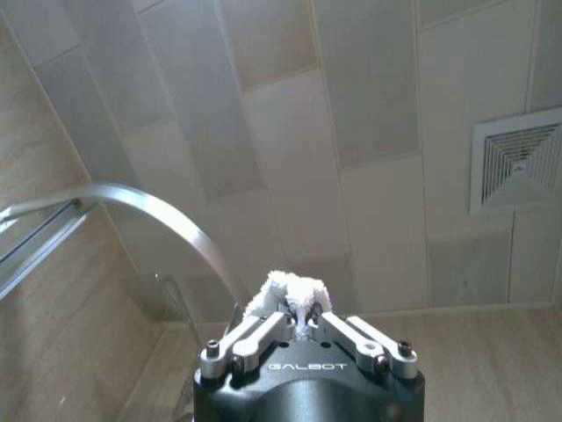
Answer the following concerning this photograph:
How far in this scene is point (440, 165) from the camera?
3.374ft

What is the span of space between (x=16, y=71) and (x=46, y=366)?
3.070 ft

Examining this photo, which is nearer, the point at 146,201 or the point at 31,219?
the point at 146,201

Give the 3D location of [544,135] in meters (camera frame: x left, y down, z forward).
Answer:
(-0.839, -0.193, 0.911)

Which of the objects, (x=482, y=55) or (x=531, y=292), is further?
(x=531, y=292)

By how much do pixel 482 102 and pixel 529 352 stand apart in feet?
2.402

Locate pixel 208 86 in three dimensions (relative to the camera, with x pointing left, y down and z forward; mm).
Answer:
(289, -375, 1103)

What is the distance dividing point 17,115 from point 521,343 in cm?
215.0

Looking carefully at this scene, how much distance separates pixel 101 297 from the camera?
140.6 cm

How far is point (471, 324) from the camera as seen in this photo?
1.203 metres

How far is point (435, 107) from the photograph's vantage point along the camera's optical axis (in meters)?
0.957

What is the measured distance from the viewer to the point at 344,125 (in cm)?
104.8

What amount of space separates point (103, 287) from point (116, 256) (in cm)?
14.3

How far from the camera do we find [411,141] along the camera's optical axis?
1.020 meters

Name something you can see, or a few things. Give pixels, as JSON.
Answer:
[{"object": "towel", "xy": [286, 287]}]

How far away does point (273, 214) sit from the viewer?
1268mm

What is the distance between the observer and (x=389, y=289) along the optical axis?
4.232 ft

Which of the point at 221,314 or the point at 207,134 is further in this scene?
the point at 221,314
